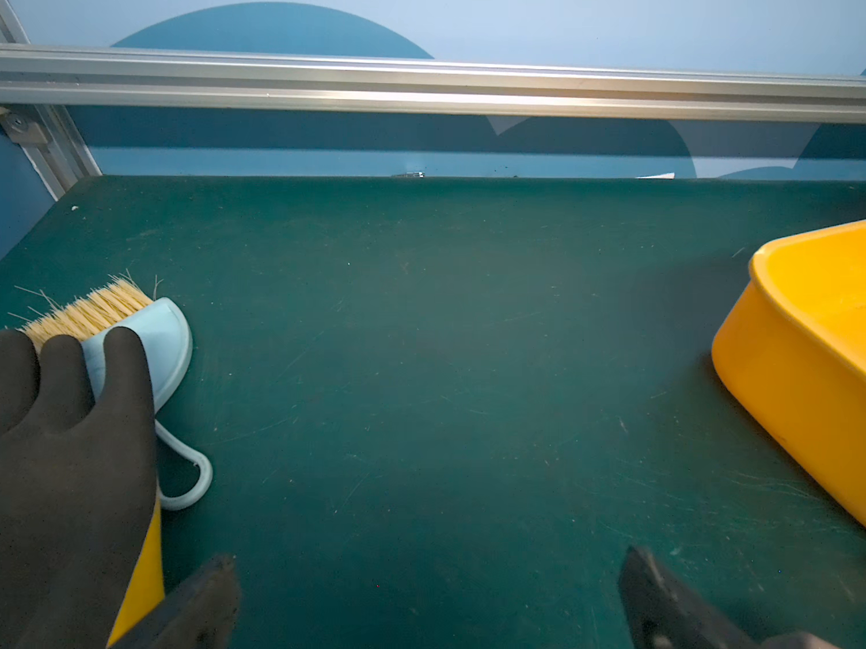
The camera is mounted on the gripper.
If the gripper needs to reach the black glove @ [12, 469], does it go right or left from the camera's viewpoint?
left
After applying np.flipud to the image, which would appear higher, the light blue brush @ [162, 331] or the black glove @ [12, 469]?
the black glove
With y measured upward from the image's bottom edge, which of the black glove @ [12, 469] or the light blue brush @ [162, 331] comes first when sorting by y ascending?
the black glove
